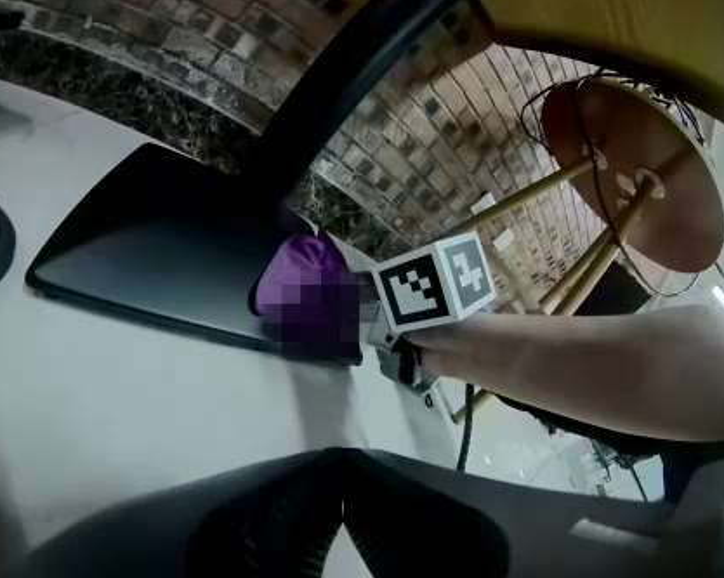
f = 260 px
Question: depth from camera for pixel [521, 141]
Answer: 77.4 centimetres

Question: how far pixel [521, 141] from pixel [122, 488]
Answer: 115.8 centimetres

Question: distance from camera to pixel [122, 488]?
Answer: 10.3 centimetres

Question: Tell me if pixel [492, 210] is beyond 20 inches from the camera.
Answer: yes

